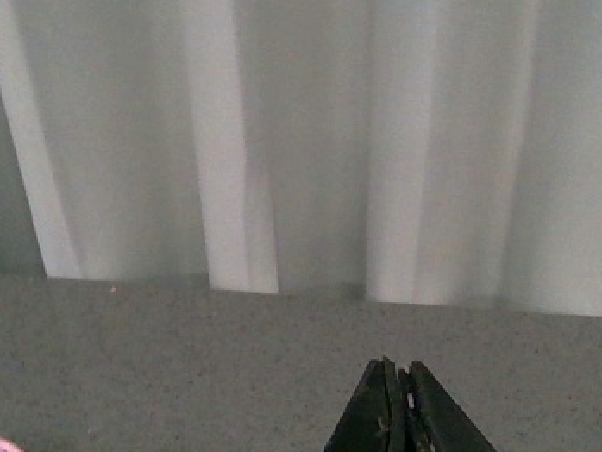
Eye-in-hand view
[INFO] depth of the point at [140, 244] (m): 0.642
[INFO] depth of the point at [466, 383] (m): 0.512
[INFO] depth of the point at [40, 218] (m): 0.605
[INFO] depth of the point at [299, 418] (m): 0.487
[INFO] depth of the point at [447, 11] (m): 0.462
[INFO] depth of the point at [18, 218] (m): 0.652
